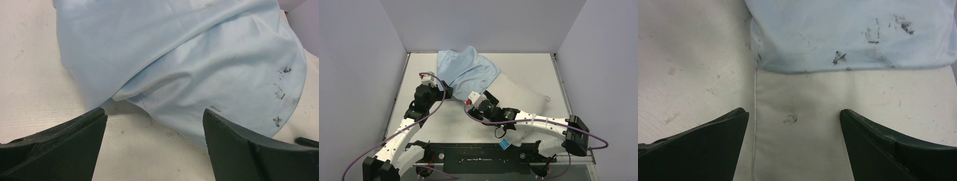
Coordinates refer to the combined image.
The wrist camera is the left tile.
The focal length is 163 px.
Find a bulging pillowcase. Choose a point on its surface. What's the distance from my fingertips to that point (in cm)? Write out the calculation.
Where the fingertips would meet: pixel (153, 111), depth ≈ 14.9 cm
Bulging pillowcase: pixel (180, 56), depth ≈ 19.7 cm
Forward = object depth − fingertip depth = 19.7 − 14.9 = 4.8 cm
Right of the fingertips ≈ 3.2 cm
Down from the fingertips ≈ -6.0 cm
Straight-line distance = √(forward² + right² + down²) = √(4.8² + 3.2² + (-6.0)²) = 8.3 cm
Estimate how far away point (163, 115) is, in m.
0.236
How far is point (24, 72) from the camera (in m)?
0.279
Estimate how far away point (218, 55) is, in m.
0.201
